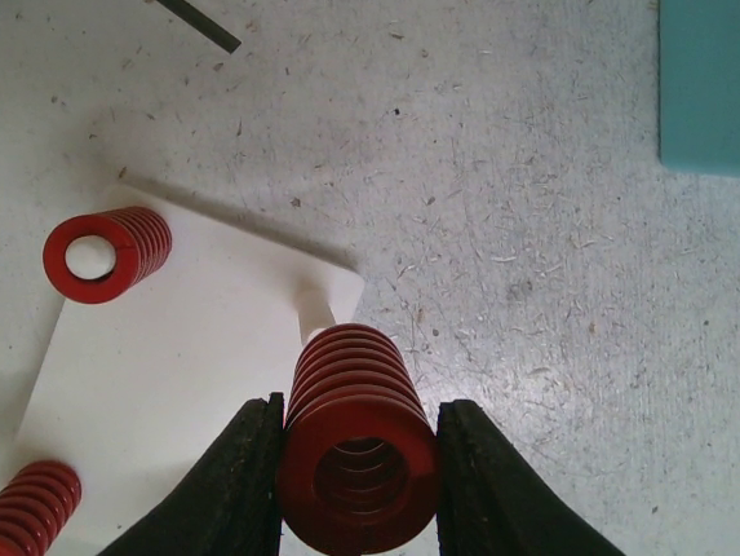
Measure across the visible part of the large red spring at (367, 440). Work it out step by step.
Real span ≈ 2.5 cm
Edge pixels: (287, 440), (434, 440)
Apparent span = 434 - 287 = 147 px
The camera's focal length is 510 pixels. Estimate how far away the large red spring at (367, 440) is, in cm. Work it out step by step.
Distance from the camera = focal length · real span / apparent span = 510 · 2.5 / 147 = 8.7 cm
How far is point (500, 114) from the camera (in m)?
0.246
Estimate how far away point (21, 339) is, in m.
0.226
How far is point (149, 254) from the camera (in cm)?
18.3
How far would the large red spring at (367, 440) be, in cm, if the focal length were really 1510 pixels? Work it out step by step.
Distance from the camera = focal length · real span / apparent span = 1510 · 2.5 / 147 = 25.7 cm
